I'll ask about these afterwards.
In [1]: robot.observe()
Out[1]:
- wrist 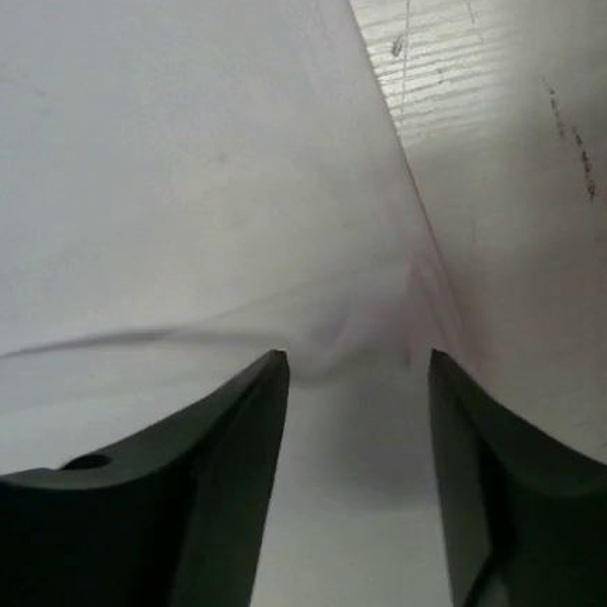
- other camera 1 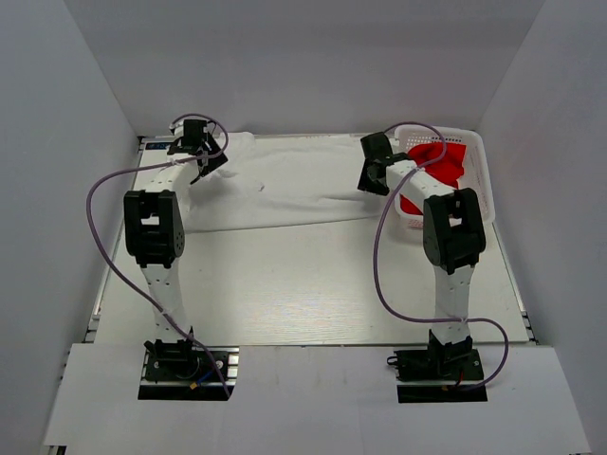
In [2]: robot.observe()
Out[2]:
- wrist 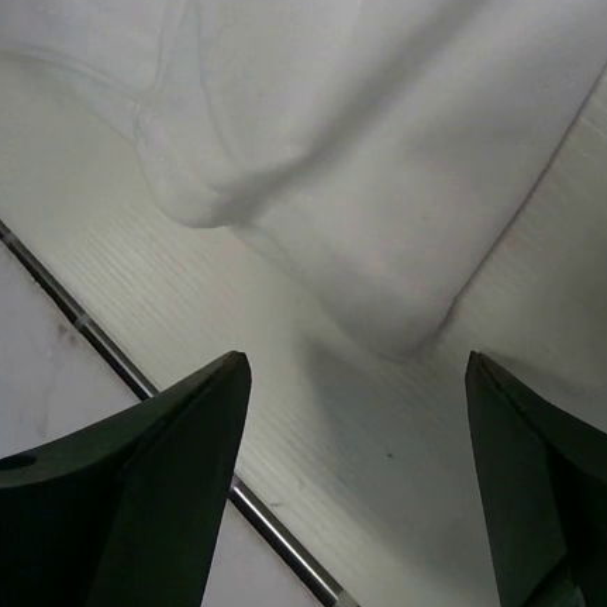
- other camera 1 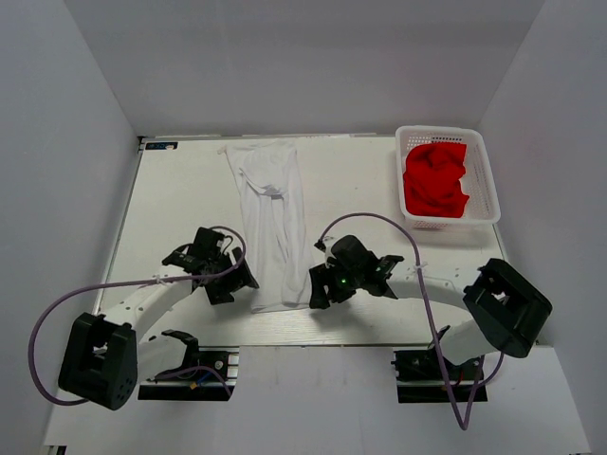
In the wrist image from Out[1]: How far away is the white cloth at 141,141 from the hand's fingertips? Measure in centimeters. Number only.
10.1
